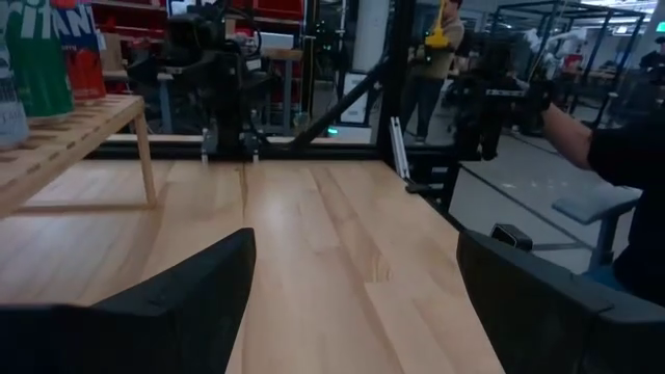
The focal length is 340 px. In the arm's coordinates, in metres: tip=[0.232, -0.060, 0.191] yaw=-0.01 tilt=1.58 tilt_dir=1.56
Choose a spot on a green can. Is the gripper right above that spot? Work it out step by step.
Green can: at (28, 27)
Where the gripper would land: below the image
Offset right in the image ≈ -0.269 m
Offset up in the image ≈ 0.206 m
Image right, in the arm's axes = (cos(yaw), sin(yaw)) = (cos(-0.01), sin(-0.01)) = (1.000, -0.010)
Image up, in the arm's axes = (-sin(yaw), cos(yaw)) = (0.010, 1.000)
Move = offset right * image right + offset up * image up = -0.269 * (1.000, -0.010) + 0.206 * (0.010, 1.000) = (-0.267, 0.209) m
Target = tip + move = (0.232, -0.060) + (-0.267, 0.209) = (-0.035, 0.149) m
Length of the move = sqrt((-0.267)^2 + 0.209^2) = 0.339 m
Lined up (within 0.02 m)? 0.339 >= 0.02, so no
